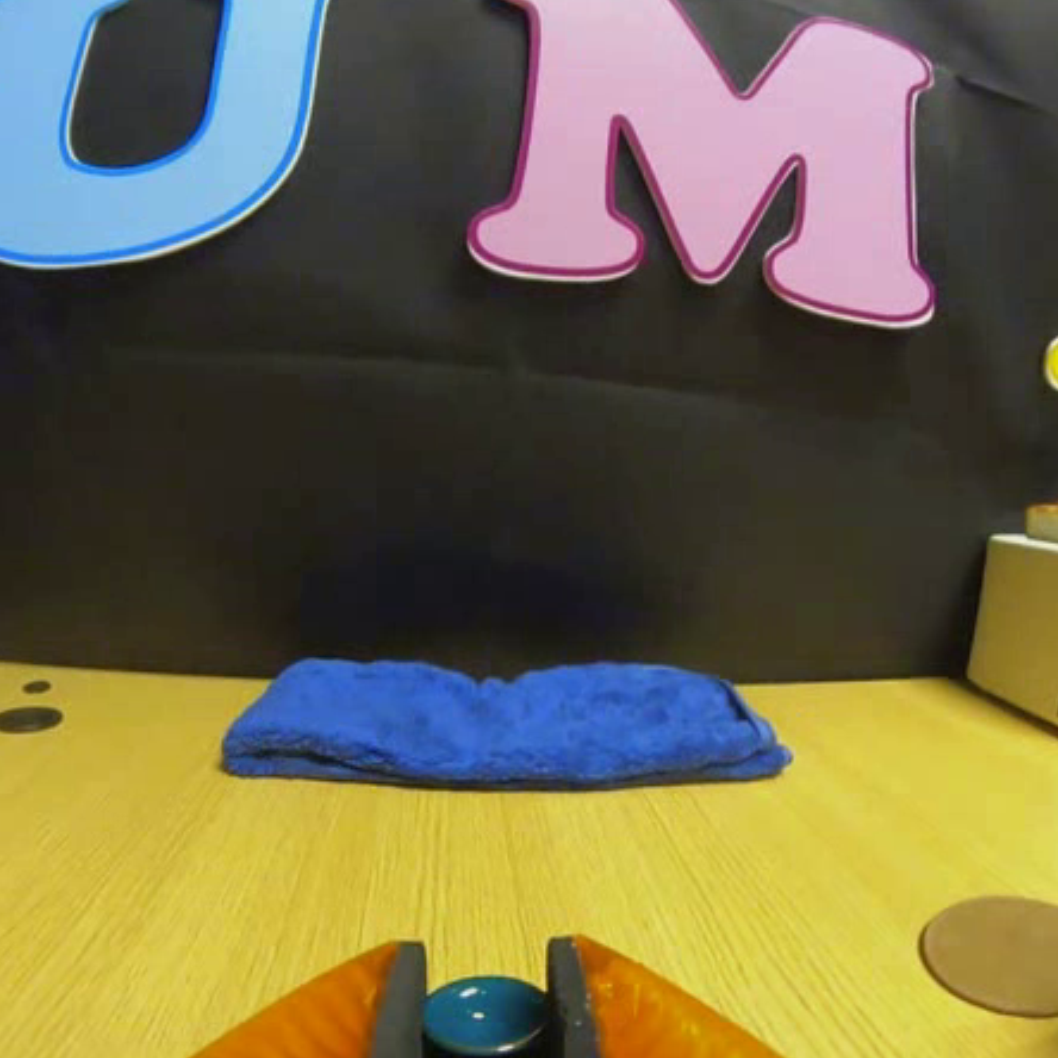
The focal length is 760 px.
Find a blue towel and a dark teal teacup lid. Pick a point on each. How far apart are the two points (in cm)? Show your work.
Blue towel: pixel (613, 723), depth ≈ 47.1 cm
Dark teal teacup lid: pixel (484, 1021), depth ≈ 11.3 cm
Offset in the image plane ≈ 8.0 cm
Depth offset = 47.1 − 11.3 = 35.8 cm
Total distance = √(offset in the image plane² + depth offset²) = √(8.0² + 35.8²) = 36.7 cm
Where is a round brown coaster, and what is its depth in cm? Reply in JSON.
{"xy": [1025, 956], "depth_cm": 21.2}
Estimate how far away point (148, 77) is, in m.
0.374
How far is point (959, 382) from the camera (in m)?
0.498
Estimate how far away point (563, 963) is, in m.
0.127
